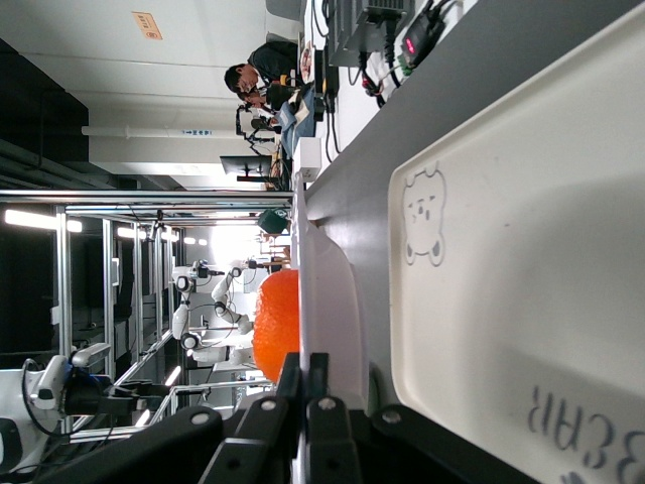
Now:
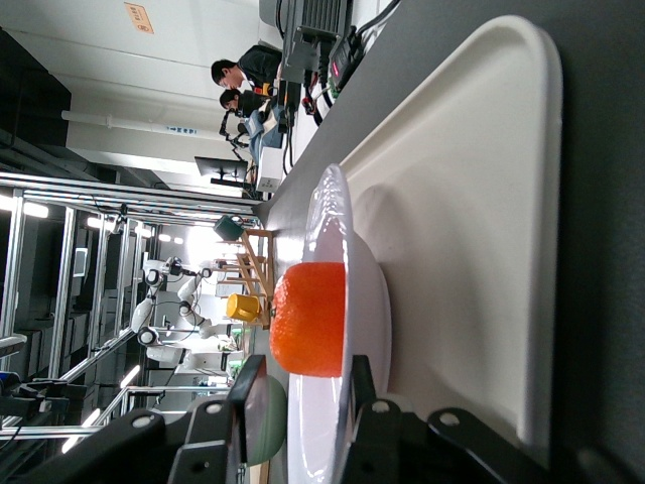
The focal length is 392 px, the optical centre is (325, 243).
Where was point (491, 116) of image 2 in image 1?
out of view
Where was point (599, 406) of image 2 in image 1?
out of view
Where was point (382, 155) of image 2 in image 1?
[508, 121]
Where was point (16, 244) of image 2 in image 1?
[64, 259]
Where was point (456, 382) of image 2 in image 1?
out of view
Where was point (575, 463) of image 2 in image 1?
out of view
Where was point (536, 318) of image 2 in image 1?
out of view
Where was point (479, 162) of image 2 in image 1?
out of view
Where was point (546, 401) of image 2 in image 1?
out of view
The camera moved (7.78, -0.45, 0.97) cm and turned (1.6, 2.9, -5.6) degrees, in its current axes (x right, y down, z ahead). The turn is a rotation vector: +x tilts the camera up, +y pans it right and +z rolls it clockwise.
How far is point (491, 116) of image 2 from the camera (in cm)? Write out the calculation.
Match in image 1: out of view, so can't triangulate
Depth by eye ≈ 14.1 cm
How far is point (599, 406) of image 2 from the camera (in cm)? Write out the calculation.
Match in image 1: out of view, so can't triangulate
Depth by eye ≈ 9.3 cm
